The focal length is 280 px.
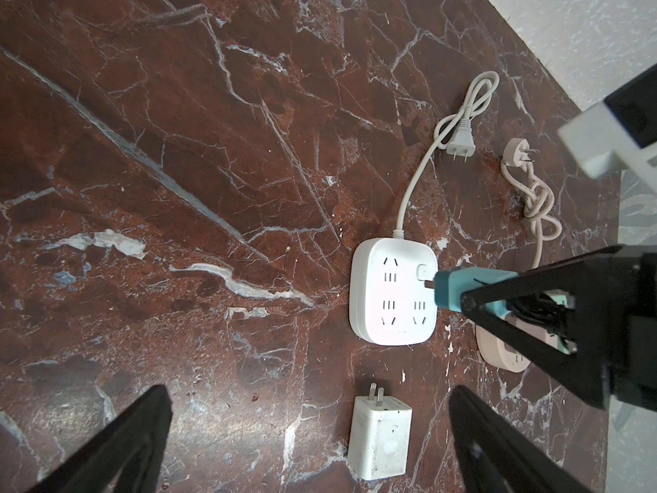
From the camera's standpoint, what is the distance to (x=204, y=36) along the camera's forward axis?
22.2 cm

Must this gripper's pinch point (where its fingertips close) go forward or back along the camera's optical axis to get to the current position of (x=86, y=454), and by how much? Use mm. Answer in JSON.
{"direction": "back", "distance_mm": 33}

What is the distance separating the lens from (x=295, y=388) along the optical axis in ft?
0.824

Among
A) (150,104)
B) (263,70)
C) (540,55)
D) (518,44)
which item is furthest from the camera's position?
(540,55)

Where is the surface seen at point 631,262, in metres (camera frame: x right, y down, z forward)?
(0.131, 0.006, 0.127)

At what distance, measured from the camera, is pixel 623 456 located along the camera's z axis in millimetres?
598

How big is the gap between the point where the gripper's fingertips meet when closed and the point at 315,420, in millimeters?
195

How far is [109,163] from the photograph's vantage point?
187 millimetres

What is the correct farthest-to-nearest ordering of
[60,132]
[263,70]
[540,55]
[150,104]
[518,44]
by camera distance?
[540,55] → [518,44] → [263,70] → [150,104] → [60,132]

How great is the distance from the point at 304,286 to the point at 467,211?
0.853 feet

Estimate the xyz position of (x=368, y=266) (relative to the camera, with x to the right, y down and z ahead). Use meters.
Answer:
(0.036, 0.018, 0.262)

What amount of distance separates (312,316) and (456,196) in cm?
25.1

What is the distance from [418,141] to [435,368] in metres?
0.259

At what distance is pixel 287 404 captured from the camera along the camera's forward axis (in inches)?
9.71

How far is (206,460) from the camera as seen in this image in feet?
0.692

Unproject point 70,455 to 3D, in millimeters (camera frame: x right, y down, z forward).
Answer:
(-168, 127, 170)

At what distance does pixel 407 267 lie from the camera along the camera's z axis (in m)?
0.286

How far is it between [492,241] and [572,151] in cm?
28.3

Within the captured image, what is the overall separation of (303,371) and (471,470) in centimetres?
18.8

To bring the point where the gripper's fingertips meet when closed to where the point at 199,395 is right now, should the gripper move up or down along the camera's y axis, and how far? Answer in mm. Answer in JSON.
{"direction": "down", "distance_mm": 58}

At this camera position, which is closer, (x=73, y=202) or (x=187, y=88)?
(x=73, y=202)

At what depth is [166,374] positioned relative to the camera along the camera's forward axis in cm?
19.9

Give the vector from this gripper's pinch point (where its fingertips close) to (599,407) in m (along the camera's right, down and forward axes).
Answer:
(0.132, 0.020, 0.043)

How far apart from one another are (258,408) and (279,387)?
0.023 m

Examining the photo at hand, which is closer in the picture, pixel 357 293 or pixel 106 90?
pixel 106 90

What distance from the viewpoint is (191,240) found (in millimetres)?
211

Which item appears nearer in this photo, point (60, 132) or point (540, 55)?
point (60, 132)
